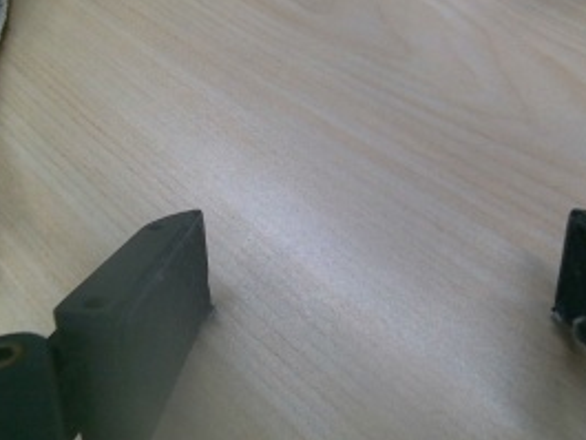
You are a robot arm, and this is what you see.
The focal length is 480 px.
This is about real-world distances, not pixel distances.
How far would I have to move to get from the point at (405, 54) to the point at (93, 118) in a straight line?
0.089 m.
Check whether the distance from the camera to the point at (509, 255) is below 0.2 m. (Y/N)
Y.
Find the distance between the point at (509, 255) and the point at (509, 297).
0.010 m.
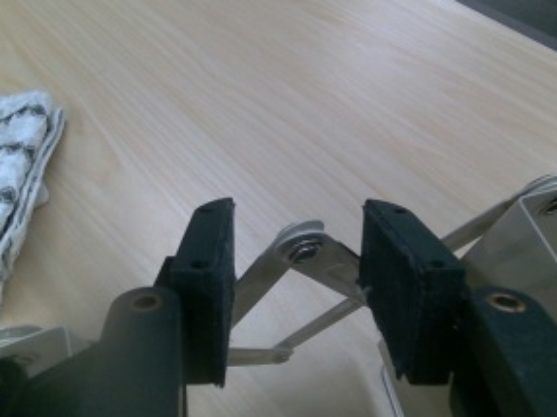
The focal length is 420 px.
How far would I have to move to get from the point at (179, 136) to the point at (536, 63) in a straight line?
0.302 m.
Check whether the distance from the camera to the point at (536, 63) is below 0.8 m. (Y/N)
Y.
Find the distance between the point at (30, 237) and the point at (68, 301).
0.053 m.
